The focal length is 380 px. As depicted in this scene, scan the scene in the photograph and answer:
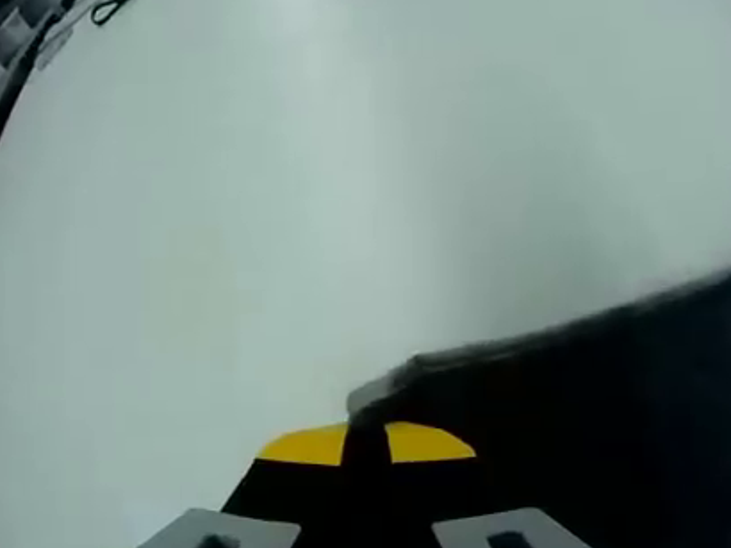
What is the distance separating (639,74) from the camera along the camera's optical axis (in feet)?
0.493

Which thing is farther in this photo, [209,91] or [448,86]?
[209,91]

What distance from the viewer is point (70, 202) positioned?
273mm

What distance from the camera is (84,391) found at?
0.205 meters

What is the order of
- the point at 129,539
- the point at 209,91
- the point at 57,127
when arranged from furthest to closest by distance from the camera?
the point at 57,127 → the point at 209,91 → the point at 129,539

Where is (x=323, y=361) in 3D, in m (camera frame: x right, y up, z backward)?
(-0.018, -0.038, -0.163)

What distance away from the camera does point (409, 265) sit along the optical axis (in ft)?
0.535

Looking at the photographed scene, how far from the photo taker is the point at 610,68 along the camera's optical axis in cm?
15.6

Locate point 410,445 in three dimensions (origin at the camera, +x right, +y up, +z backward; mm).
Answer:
(12, -45, -92)

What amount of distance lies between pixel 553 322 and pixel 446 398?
0.054m

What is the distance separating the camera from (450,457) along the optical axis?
8.4cm

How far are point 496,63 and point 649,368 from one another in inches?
6.72

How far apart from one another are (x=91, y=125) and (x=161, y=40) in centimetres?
12.0

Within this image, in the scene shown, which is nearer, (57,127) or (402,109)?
(402,109)

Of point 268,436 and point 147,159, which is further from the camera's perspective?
point 147,159

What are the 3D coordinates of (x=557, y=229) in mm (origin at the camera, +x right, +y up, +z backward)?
(83, 18, -147)

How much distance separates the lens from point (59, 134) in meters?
0.337

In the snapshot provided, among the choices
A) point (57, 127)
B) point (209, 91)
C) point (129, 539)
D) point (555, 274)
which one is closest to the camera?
point (555, 274)

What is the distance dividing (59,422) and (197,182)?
22.2cm

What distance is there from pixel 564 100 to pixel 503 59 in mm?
43

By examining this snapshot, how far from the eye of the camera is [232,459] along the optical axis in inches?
6.39

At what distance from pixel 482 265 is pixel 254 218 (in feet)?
0.390

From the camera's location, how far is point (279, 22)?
24.5 cm
